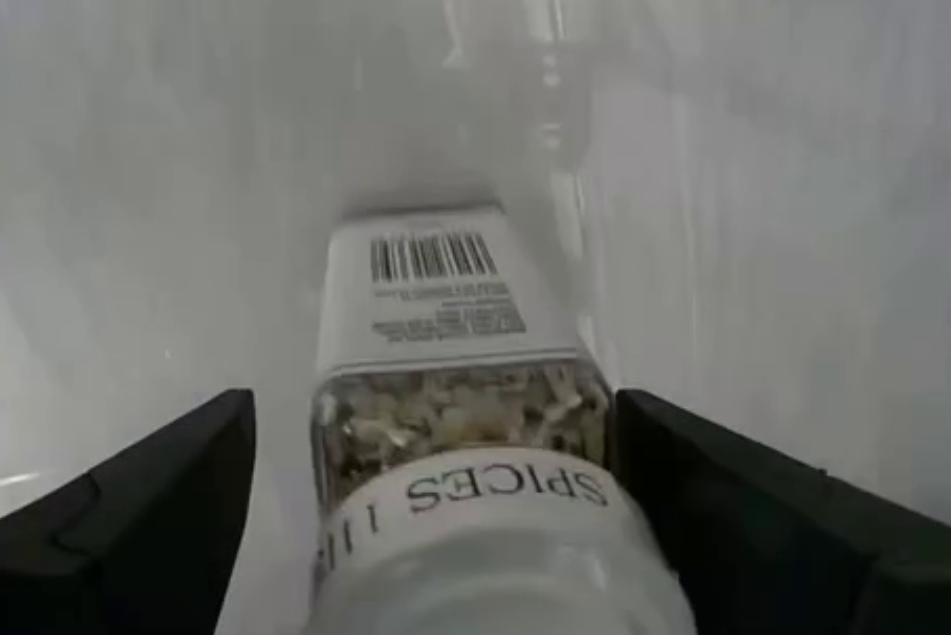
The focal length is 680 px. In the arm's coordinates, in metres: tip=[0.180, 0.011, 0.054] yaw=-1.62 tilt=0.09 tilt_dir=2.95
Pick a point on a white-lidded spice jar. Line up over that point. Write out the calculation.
White-lidded spice jar: pixel (493, 573)
Going straight down, the gripper lands at: (442, 423)
Gap right in the picture ≈ 0.002 m
Gap up in the picture ≈ 0.010 m, after correcting for the viewing angle (in raw pixels, the point is below the landing spot)
Picture right, in the arm's axes = (cos(yaw), sin(yaw)) = (cos(-1.62), sin(-1.62)) = (-0.049, -0.999)
Picture up, in the arm's axes = (-sin(yaw), cos(yaw)) = (0.999, -0.049)
Move = gap right * picture right + gap up * picture up = 0.002 * (-0.049, -0.999) + 0.010 * (0.999, -0.049) = (0.010, -0.002) m
Target = tip + move = (0.180, 0.011) + (0.010, -0.002) = (0.190, 0.009) m
Distance to move = sqrt(0.010^2 + (-0.002)^2) = 0.010 m
Lined up before the move (within 0.02 m)? 0.010 < 0.02, so yes
